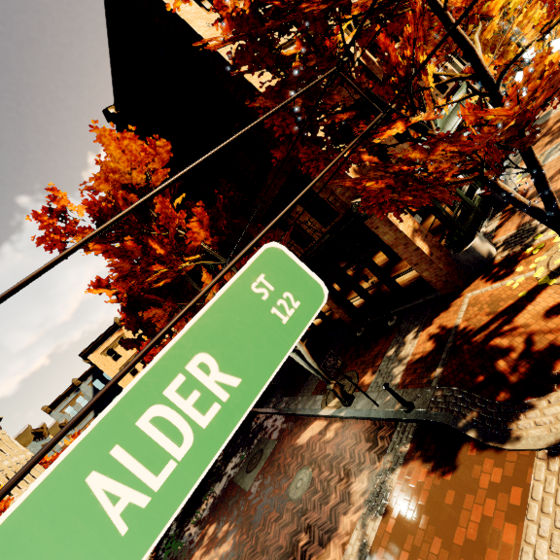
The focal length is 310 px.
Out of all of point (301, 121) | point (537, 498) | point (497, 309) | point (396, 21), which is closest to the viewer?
point (537, 498)

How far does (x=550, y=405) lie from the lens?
510 cm

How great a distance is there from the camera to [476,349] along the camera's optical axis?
722 cm

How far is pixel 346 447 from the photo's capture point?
8.58m

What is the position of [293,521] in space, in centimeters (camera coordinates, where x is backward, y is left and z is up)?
(-806, -33, -636)

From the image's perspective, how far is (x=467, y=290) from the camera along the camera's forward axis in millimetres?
9361

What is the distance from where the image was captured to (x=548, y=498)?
425 centimetres

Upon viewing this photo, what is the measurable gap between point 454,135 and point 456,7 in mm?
3374

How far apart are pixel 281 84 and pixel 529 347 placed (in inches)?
279

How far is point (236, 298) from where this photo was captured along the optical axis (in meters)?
1.59

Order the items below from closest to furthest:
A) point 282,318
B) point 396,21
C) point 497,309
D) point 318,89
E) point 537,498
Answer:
1. point 282,318
2. point 537,498
3. point 318,89
4. point 497,309
5. point 396,21

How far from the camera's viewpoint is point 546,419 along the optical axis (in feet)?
16.4

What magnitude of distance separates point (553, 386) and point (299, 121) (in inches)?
270

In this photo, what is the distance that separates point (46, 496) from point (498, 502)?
19.9 ft

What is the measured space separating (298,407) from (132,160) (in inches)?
420

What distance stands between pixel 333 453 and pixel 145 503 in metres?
8.96

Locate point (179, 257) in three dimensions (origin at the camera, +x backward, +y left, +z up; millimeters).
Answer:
(-10038, 3278, 731)

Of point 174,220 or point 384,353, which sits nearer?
point 174,220

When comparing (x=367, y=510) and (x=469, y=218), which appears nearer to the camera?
(x=367, y=510)

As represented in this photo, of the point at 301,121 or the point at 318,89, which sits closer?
the point at 318,89

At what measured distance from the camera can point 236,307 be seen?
157 centimetres

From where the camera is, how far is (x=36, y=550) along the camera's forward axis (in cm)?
100

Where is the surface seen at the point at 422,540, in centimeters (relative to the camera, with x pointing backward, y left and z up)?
(-514, -236, -433)
